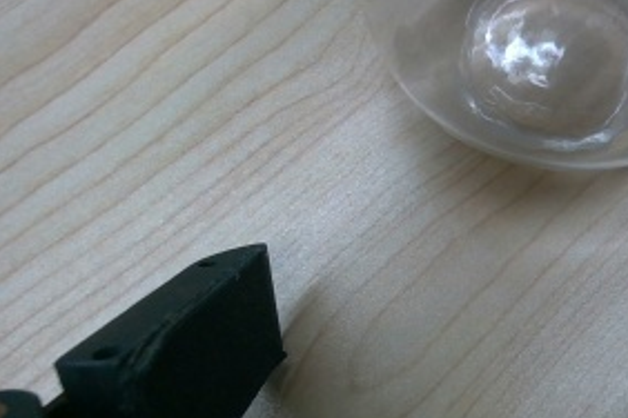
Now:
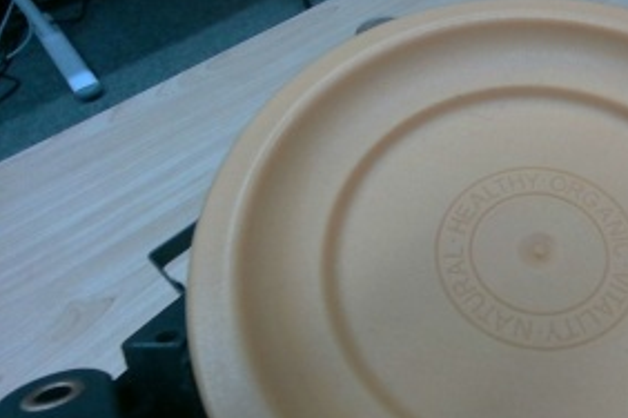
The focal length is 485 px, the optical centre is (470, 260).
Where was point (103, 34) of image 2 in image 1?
out of view
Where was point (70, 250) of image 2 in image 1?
out of view
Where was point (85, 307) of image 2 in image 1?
out of view
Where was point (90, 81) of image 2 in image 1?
out of view
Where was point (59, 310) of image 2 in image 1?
out of view
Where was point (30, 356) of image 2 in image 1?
out of view
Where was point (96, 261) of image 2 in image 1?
out of view
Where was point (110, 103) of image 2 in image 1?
out of view
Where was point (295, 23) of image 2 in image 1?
out of view
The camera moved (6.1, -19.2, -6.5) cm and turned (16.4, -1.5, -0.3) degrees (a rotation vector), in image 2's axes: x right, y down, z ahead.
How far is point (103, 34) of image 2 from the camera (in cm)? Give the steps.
Same point in image 1: out of view, so can't triangulate
Depth ≈ 158.2 cm
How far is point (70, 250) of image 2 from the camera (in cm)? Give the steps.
Same point in image 1: out of view, so can't triangulate
Depth ≈ 31.9 cm
